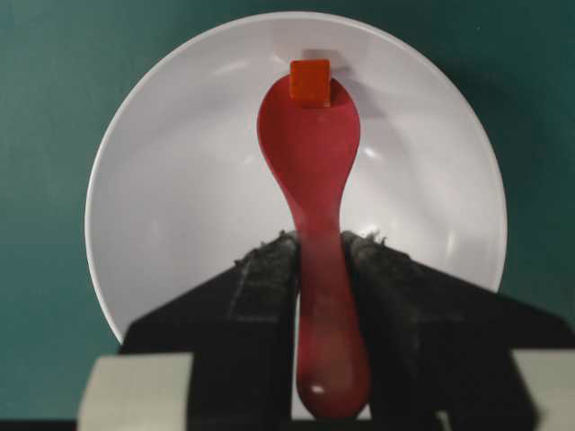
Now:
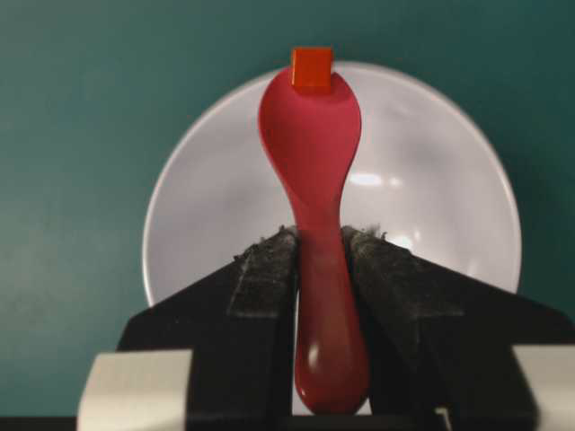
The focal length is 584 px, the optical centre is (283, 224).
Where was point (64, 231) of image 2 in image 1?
[13, 182]
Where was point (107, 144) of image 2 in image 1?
[46, 79]
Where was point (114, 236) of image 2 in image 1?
[68, 187]
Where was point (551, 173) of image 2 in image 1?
[554, 112]
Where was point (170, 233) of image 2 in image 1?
[116, 217]
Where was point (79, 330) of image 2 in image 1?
[45, 288]
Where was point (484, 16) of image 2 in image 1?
out of view
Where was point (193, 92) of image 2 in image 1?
[138, 13]
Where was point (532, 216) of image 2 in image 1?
[528, 163]
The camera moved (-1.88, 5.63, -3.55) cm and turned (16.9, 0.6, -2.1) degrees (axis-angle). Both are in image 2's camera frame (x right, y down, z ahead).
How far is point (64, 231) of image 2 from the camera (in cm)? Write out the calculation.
In image 1: (13, 182)
Lens distortion: small
Without the rotation = (13, 182) rotated by (-16.9, -0.6, 2.1) degrees = (-2, 346)
Shift in y = 346 − 231 = 115 px
Pixels from centre = 346 − 224 = 122 px
Depth = (focal length × move down − pixels from centre × move ahead) / shift = (584 × 5.63 − 122 × (-3.55)) / 115 = (3287.92 − (-433.1)) / 115 = 3721.02 / 115 = 32.4 cm
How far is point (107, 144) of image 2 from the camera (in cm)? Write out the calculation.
In image 1: (46, 79)
Lens distortion: small
Without the rotation = (46, 79) rotated by (-16.9, -0.6, 2.1) degrees = (48, 245)
Shift in y = 245 − 144 = 101 px
Pixels from centre = 245 − 224 = 21 px
Depth = (focal length × move down − pixels from centre × move ahead) / shift = (584 × 5.63 − 21 × (-3.55)) / 101 = (3287.92 − (-74.55)) / 101 = 3362.47 / 101 = 33.3 cm
